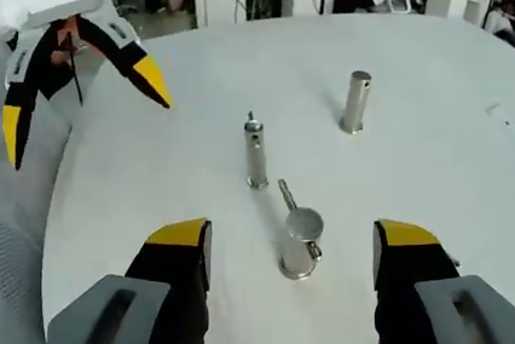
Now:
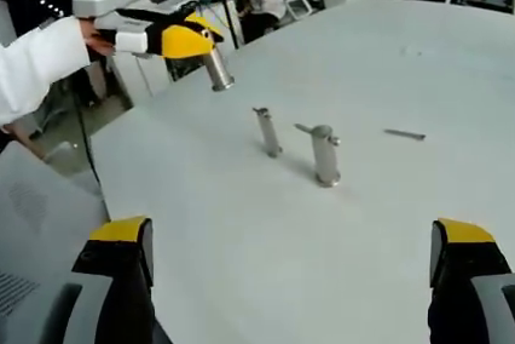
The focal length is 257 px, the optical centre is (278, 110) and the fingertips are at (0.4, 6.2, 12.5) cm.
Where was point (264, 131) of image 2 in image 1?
[248, 156]
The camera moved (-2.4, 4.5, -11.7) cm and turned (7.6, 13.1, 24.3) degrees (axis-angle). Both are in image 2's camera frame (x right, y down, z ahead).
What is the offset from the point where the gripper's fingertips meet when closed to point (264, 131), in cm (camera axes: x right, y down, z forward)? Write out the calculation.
Match in image 1: (248, 156)
Lens distortion: small
Corrected for the turn = (248, 156) rotated by (-7.6, -13.1, -24.3) degrees = (217, 216)
Parallax in y = 216 - 131 = 85 px
Pixels from centre = 216 - 110 = 106 px
Depth = (focal length * move down - pixels from centre * move ahead) / parallax = (257 * 4.5 - 106 * (-11.7)) / 85 = (1156.5 - (-1240.2)) / 85 = 2396.7 / 85 = 28.2 cm
Right of the camera = (x - centre x) * depth / focal length = (264 - 278) * 28.2 / 257 = -1.5 cm
Down from the camera = (y - centre y) * depth / focal length = (131 - 110) * 28.2 / 257 = 2.3 cm
Offset = (right, down, depth) - fingertips = (-1.5, 2.3, 28.2) - (0.4, 6.2, 12.5) = (-1.9, -3.9, 15.7) cm
Between the fingers? no
